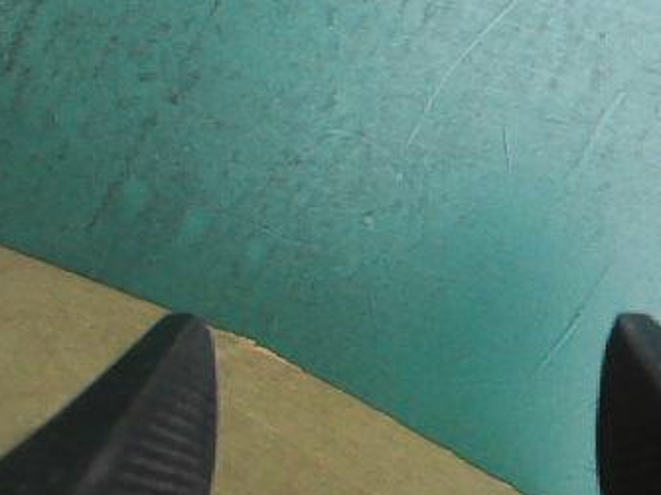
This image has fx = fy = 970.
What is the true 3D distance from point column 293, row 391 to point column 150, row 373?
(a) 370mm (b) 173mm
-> (b)
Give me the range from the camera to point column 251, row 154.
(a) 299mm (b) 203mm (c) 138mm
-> (a)
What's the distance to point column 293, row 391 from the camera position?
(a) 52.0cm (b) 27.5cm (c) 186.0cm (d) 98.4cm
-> (b)
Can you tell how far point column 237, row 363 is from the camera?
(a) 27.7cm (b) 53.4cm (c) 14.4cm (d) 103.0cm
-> (a)
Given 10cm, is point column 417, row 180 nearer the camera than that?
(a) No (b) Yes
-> (a)
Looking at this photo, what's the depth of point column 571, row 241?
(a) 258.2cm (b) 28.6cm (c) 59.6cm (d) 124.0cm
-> (b)
